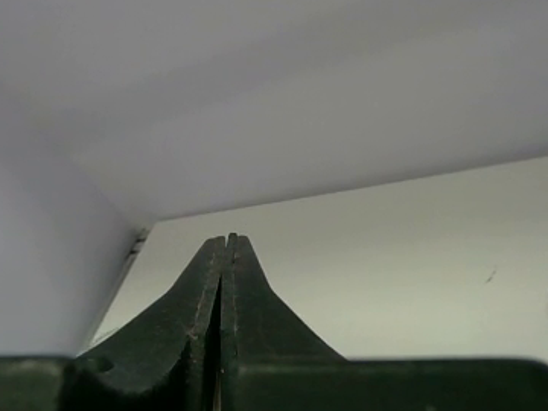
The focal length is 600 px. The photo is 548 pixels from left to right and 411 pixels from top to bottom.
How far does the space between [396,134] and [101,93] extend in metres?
0.464

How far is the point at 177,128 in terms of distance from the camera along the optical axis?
95.4 centimetres

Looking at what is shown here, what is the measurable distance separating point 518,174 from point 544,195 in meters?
0.053

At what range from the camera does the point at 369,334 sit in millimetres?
731

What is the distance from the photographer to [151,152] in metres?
1.020

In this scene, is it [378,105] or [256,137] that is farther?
[256,137]

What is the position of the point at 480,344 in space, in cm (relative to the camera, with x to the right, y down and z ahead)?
(21.7, 14.6, 65.0)

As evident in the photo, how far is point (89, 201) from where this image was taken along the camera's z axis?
111.0cm

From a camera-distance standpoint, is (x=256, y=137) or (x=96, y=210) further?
(x=96, y=210)

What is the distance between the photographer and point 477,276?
709 mm

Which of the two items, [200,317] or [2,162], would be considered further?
[2,162]

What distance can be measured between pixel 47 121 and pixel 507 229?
2.488ft

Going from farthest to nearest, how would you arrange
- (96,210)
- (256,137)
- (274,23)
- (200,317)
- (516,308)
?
(96,210)
(256,137)
(274,23)
(516,308)
(200,317)

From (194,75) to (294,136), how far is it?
17.2cm

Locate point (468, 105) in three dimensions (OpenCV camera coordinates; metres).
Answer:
(0.246, -0.127, 0.766)

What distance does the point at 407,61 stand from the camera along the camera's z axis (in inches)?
29.19

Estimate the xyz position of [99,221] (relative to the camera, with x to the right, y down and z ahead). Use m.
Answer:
(-0.329, 0.030, 1.125)

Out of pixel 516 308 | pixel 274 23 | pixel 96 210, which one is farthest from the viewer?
pixel 96 210

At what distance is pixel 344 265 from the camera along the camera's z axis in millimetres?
827

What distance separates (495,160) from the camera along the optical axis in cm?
81.7

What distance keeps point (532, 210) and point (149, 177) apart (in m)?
0.631

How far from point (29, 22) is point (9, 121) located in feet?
0.652

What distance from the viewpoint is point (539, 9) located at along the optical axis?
0.646m
